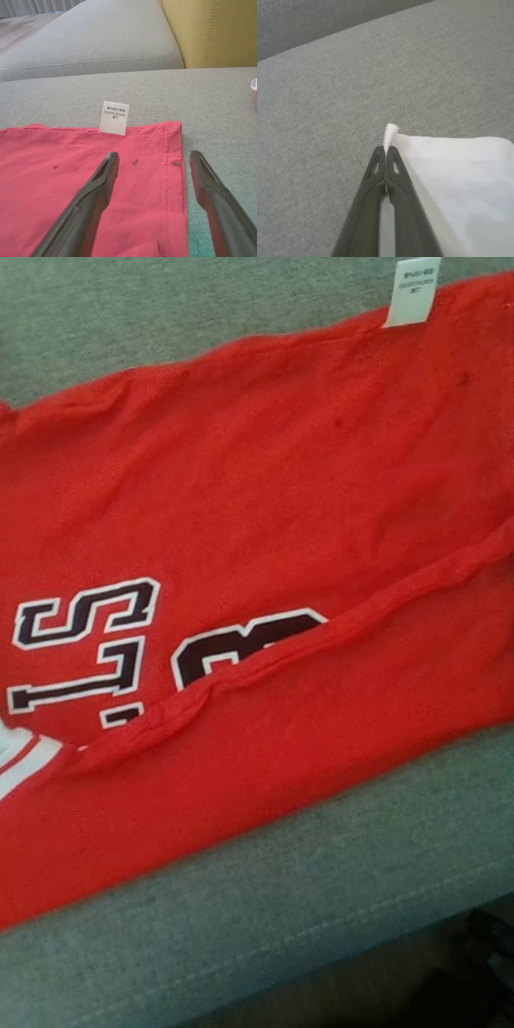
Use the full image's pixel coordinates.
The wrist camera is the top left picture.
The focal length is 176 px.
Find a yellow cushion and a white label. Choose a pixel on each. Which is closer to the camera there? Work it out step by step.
Yellow cushion: pixel (243, 28), depth ≈ 37.5 cm
White label: pixel (115, 117), depth ≈ 18.1 cm
Depths: 18.1 < 37.5
Closer: white label
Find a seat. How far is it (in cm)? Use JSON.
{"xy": [239, 119], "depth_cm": 20.6}
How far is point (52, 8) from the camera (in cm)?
291.3
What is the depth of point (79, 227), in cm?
6.4
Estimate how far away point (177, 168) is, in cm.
15.5
